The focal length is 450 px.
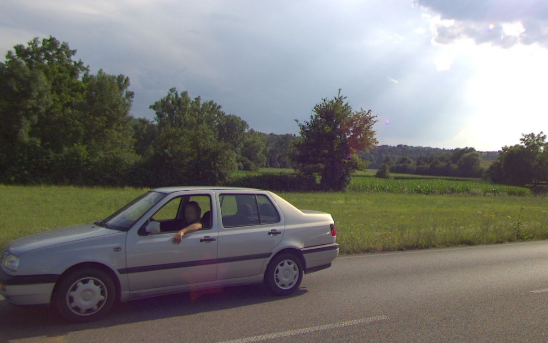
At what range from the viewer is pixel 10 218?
1230 centimetres

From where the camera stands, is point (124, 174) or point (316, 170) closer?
point (124, 174)

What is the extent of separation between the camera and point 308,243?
20.4 feet

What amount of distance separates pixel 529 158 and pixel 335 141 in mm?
44341

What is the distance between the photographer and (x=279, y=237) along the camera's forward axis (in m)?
5.96

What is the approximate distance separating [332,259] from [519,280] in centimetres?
319

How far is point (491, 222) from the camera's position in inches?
572

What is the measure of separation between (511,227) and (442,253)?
496 centimetres

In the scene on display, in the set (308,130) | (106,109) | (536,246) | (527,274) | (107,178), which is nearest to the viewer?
(527,274)

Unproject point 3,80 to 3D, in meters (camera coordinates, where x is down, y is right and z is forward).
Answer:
(-6.76, -21.04, 37.20)

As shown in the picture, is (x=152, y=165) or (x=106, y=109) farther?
(x=106, y=109)

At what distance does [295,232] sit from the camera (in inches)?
241

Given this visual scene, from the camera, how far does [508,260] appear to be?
873cm

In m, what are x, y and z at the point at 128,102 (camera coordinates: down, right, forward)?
(-6.20, -13.59, 43.80)

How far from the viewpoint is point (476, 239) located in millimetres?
12080

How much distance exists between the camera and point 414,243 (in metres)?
11.2

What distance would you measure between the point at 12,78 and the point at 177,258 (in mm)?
38321

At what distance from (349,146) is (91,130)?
24.5m

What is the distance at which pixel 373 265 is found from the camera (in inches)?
319

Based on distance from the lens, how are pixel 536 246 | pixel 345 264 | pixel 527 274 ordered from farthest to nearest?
1. pixel 536 246
2. pixel 527 274
3. pixel 345 264

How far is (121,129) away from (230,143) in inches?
443

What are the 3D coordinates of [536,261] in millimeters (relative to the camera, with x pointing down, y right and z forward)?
(1731, 5264, 8593)

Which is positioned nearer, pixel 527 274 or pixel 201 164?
pixel 527 274
